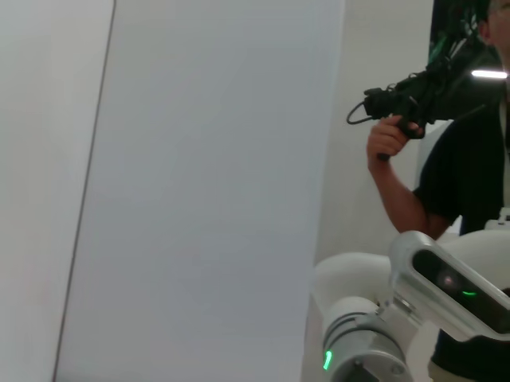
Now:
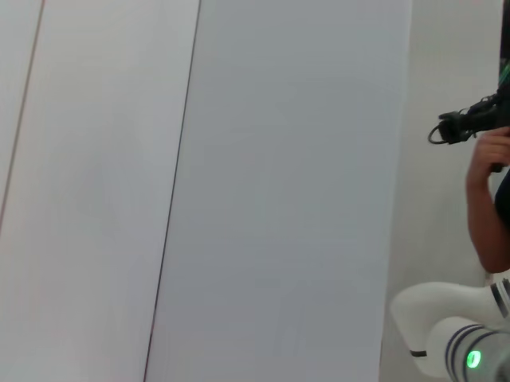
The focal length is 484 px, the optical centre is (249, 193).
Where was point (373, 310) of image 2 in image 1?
[300, 286]
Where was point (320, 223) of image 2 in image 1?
[249, 197]
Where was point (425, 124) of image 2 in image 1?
[355, 101]
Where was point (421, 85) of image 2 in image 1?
[353, 62]
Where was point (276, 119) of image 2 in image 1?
[204, 87]
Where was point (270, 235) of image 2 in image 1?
[197, 210]
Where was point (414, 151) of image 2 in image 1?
[345, 128]
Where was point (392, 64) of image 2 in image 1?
[325, 32]
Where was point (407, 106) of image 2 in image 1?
[339, 82]
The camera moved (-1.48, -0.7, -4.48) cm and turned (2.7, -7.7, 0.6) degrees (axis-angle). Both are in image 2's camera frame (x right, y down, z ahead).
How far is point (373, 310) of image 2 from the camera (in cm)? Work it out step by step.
In image 1: (300, 286)
Lens distortion: small
Without the rotation = (300, 286) rotated by (-2.7, 7.7, -0.6) degrees = (369, 312)
Disparity in x = 369 - 373 = -4 px, too small to triangulate
Depth ≈ 79.8 cm
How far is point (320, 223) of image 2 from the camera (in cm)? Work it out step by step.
In image 1: (249, 197)
Lens distortion: small
Without the rotation = (249, 197) rotated by (-2.7, 7.7, -0.6) degrees = (315, 220)
Disparity in x = 315 - 320 = -5 px, too small to triangulate
Depth ≈ 83.7 cm
